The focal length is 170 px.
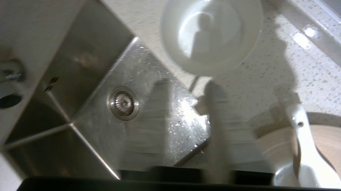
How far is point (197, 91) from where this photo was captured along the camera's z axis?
0.832 ft

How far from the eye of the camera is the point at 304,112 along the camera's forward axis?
8.42 inches

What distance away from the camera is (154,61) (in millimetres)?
501

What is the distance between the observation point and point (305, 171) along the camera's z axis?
0.726 feet

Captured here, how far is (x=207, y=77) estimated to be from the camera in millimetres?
251
